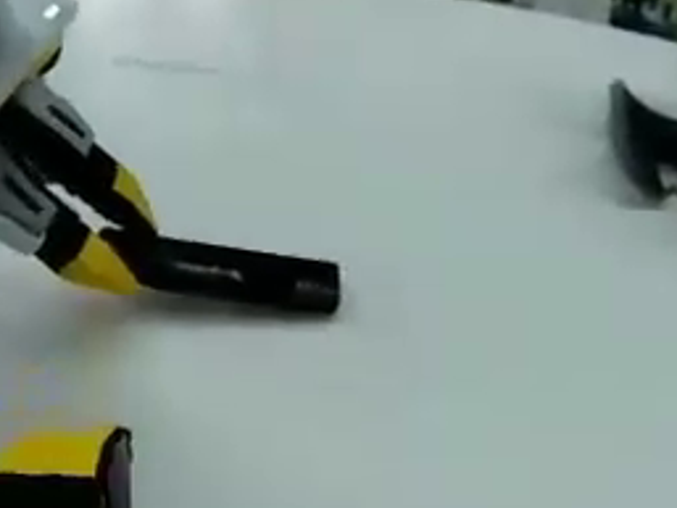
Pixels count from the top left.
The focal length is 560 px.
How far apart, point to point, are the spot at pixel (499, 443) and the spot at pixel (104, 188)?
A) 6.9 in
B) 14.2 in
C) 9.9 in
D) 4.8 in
C)
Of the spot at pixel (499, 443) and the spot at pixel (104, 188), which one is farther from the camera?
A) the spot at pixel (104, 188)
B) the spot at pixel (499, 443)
A)
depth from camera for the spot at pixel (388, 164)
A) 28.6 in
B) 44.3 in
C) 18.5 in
C)
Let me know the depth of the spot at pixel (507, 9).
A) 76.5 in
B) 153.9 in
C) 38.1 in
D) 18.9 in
C)
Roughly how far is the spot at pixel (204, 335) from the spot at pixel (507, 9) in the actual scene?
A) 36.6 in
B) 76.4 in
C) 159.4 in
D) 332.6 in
A)
